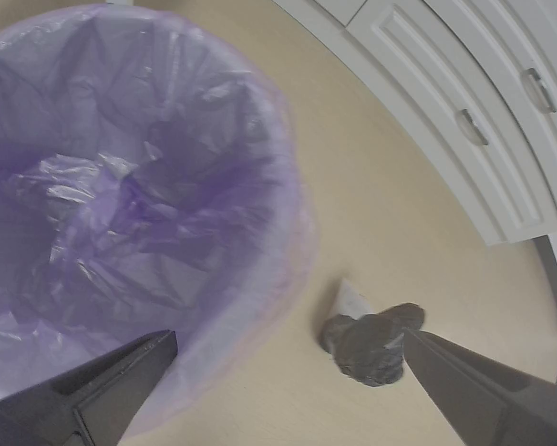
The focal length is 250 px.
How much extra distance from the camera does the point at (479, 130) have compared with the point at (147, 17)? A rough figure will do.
353 millimetres
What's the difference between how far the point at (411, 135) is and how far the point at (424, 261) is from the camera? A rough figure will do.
104 millimetres
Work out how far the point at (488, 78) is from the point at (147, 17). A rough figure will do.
626 millimetres
